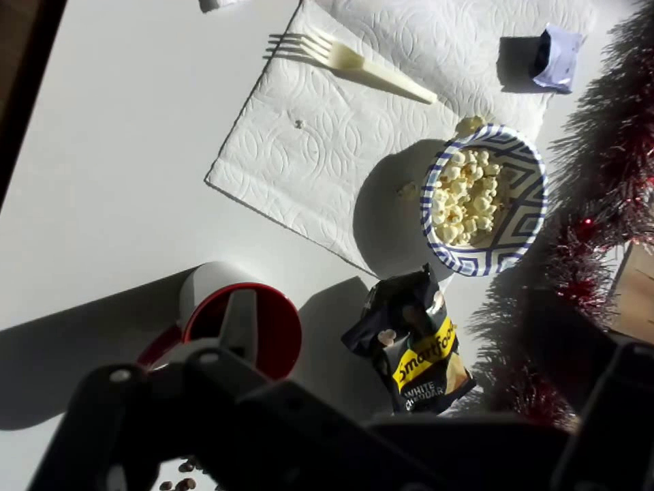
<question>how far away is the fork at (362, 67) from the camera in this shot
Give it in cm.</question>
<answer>roughly 46.3 cm</answer>
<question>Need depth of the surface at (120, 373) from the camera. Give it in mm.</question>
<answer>roughly 104 mm</answer>
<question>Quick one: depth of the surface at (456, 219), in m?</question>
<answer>roughly 0.517 m</answer>
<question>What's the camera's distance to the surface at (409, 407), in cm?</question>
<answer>roughly 50.7 cm</answer>
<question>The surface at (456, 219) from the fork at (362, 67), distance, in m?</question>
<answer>roughly 0.177 m</answer>
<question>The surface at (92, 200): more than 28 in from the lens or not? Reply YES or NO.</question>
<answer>NO</answer>
